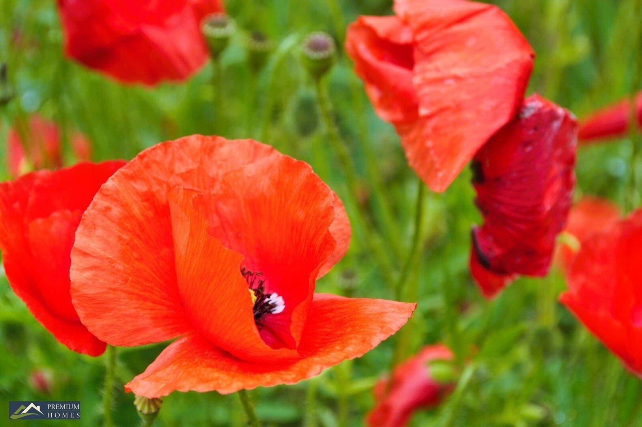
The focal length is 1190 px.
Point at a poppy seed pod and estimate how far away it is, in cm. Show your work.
Pixel: (318, 53)
Edge pixels: (316, 78), (320, 31)
Size in the image = sqrt((320 - 316)**2 + (78 - 31)**2) = 47 px
Real size ~ 1.4 cm
Distance from the camera = focal length * real size / size in the image = 1190 * 1.4 / 47 = 35.4 cm
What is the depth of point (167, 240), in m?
0.267
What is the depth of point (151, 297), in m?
0.263
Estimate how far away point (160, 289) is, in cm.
26.4
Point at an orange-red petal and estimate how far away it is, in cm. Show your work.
Pixel: (315, 350)
Edge pixels: (128, 389), (410, 314)
Size in the image = sqrt((410 - 128)**2 + (389 - 314)**2) = 292 px
Real size ~ 6.2 cm
Distance from the camera = focal length * real size / size in the image = 1190 * 6.2 / 292 = 25.3 cm
